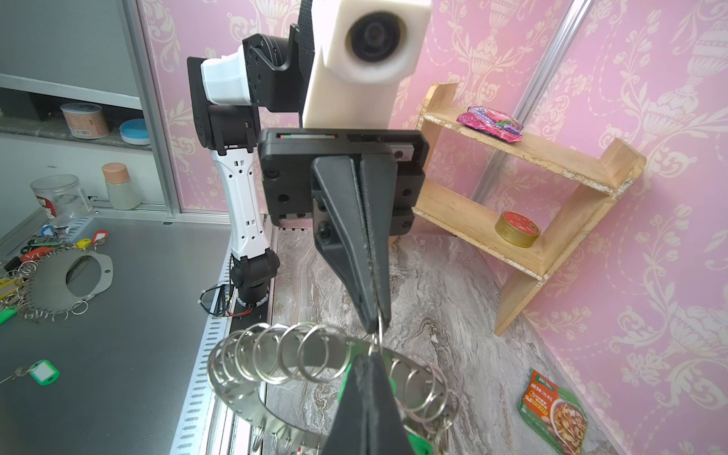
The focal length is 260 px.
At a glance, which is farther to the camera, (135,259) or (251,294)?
(135,259)

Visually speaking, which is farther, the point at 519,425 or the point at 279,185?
the point at 519,425

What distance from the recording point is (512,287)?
2.418 feet

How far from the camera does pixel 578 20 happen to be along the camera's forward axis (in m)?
0.674

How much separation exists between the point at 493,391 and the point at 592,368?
26.8cm

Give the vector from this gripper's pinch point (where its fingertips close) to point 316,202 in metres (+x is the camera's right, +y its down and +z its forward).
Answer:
(-0.027, -0.061, 0.050)

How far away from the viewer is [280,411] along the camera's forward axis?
1.490 ft

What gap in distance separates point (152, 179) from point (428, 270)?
2.830 ft

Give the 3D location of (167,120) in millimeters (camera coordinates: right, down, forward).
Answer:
(-500, -239, 640)

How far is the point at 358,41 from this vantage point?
0.299ft

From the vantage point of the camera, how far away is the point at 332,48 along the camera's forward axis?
8.9 centimetres

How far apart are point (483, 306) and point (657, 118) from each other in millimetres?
558

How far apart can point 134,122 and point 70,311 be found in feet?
1.578

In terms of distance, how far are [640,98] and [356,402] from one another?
2.722 ft

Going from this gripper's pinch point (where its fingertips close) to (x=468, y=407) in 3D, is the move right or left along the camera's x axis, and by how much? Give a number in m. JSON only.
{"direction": "right", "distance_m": 0.215}

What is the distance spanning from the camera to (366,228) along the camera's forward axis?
12.3cm

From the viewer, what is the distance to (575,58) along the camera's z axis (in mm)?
692

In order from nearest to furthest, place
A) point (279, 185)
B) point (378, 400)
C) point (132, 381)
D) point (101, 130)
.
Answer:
point (378, 400), point (279, 185), point (132, 381), point (101, 130)

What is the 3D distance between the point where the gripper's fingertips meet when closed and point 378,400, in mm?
25

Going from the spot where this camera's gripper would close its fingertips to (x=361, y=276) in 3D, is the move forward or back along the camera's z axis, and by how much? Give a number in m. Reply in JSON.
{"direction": "forward", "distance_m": 0.019}

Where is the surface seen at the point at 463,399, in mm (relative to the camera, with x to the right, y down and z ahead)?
(207, 354, 542)

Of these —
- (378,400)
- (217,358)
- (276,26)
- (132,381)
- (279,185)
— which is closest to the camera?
(378,400)

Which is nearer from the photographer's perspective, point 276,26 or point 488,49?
point 276,26

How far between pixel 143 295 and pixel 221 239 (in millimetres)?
211

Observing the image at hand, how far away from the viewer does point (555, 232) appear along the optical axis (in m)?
0.636

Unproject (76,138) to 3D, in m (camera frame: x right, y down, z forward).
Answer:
(-0.757, -0.204, 0.666)

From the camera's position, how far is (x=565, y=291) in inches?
26.97
